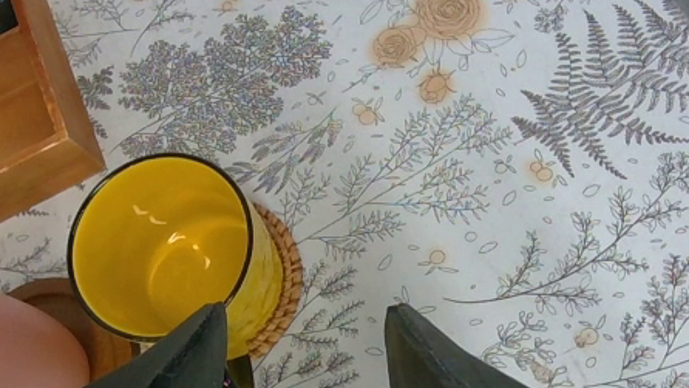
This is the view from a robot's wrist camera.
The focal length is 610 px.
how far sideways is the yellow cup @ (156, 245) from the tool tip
left by 0.087 metres
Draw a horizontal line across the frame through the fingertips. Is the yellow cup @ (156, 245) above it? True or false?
true
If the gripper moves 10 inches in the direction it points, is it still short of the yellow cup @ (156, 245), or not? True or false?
false
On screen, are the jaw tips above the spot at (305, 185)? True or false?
false
